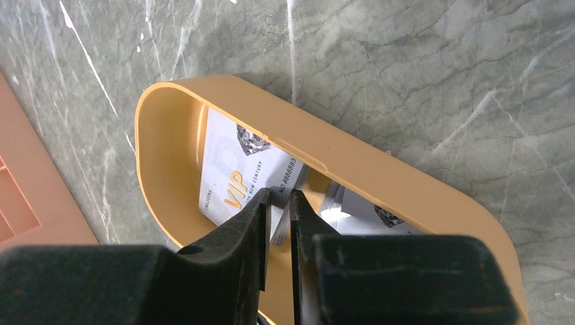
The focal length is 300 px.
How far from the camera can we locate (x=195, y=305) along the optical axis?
0.046m

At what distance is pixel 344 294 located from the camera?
0.030m

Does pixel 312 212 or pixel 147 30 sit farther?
pixel 147 30

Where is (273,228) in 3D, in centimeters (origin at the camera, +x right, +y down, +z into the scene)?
(-1.0, 3.6, 15.8)

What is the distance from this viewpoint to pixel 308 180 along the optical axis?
6.10 inches

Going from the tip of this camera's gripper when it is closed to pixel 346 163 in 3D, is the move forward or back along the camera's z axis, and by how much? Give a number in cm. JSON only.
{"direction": "back", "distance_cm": 4.2}

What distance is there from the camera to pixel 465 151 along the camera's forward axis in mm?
116

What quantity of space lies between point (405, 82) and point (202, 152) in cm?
13.3

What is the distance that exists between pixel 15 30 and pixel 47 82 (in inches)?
2.31

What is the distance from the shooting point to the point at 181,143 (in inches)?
7.21

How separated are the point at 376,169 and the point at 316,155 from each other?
2.3cm

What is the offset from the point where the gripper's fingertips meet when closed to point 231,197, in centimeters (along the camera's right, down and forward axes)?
(-2.9, 0.2, 1.7)

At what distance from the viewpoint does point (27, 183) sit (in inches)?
13.74

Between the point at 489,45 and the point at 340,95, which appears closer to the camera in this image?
the point at 489,45

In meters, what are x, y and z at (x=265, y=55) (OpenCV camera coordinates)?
(-0.014, -0.053, 0.149)

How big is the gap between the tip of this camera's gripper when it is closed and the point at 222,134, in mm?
45

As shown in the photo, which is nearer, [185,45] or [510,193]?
[510,193]

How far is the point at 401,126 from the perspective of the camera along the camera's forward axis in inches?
4.96

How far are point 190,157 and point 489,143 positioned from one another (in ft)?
0.539

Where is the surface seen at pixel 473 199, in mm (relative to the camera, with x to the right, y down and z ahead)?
(75, 16, 120)

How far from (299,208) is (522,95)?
0.288 ft

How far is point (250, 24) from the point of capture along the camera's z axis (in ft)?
0.484

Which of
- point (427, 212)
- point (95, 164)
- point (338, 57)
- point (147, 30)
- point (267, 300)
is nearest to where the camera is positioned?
point (427, 212)

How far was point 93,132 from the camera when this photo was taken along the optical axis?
283mm

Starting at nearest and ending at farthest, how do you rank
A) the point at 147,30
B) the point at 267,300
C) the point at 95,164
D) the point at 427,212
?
the point at 427,212, the point at 267,300, the point at 147,30, the point at 95,164

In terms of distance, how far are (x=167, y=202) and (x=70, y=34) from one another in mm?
180

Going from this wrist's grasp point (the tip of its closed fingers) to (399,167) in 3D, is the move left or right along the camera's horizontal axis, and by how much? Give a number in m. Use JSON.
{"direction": "right", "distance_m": 0.047}
